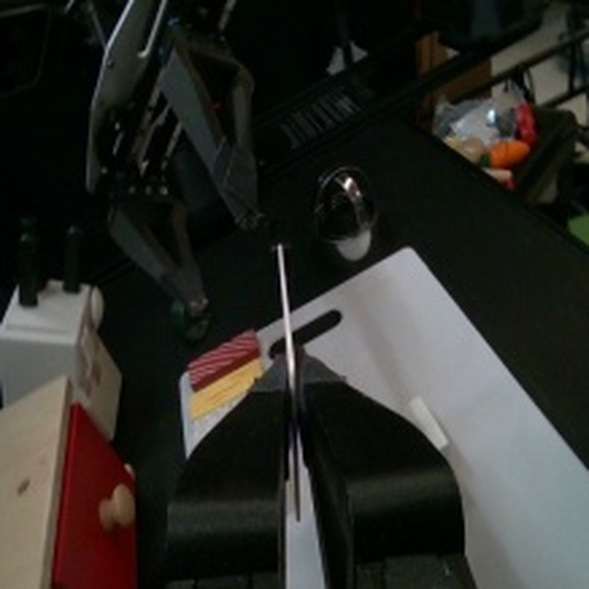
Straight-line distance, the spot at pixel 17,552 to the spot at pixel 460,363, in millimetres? 349 mm
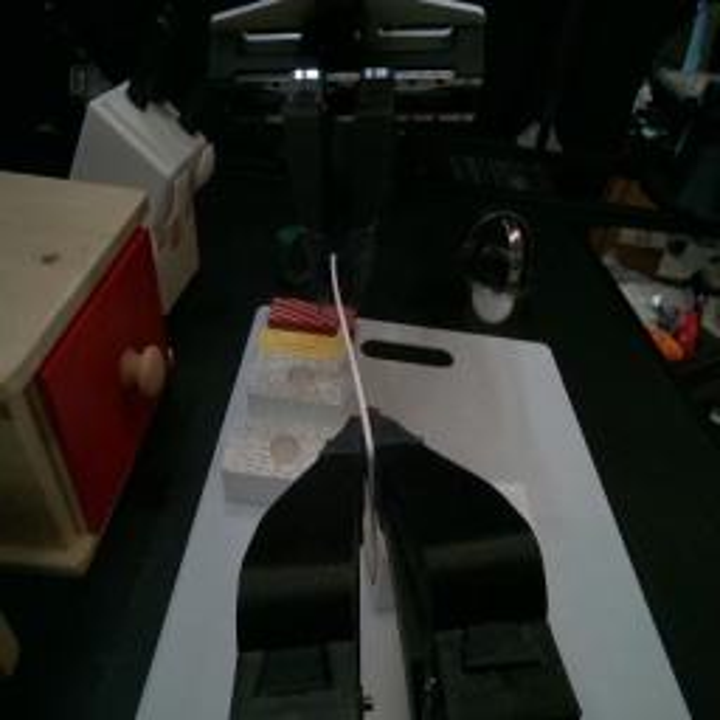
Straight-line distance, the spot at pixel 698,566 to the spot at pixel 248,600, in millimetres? 340 mm
